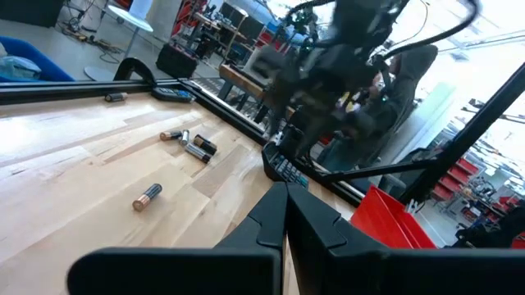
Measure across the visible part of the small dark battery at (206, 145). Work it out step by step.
Physical size ≈ 5.1 cm
Opposite edges: (194, 137), (215, 151)
Apparent size = sqrt((215 - 194)^2 + (151 - 137)^2) = 25 px
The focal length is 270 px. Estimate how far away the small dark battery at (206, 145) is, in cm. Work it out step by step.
Depth = focal length * physical size / apparent size = 270 * 5.1 / 25 = 55.1 cm
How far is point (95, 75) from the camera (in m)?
2.50
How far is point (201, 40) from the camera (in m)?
4.33
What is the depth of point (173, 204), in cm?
35.8
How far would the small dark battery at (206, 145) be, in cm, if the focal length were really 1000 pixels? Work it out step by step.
Depth = focal length * physical size / apparent size = 1000 * 5.1 / 25 = 204.0 cm
